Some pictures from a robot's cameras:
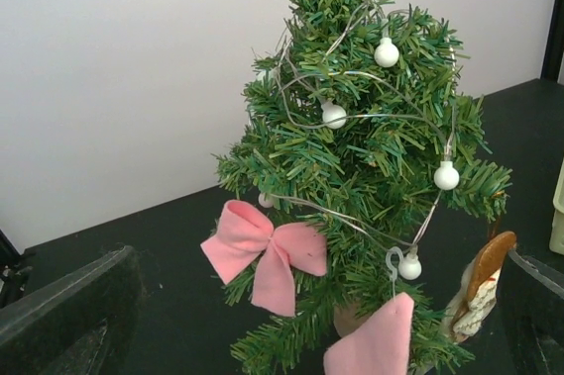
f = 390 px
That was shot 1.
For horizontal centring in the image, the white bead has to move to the left.
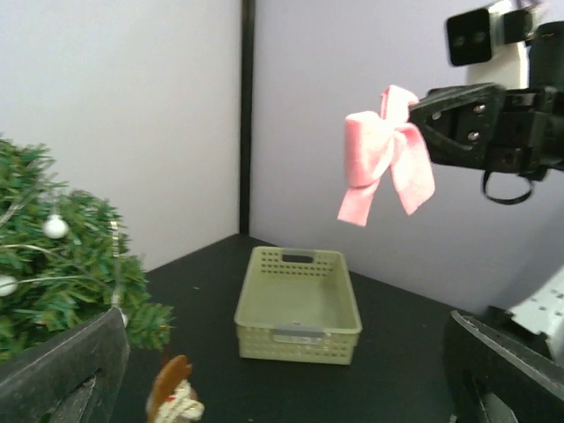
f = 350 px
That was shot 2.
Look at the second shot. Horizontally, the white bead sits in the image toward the left.
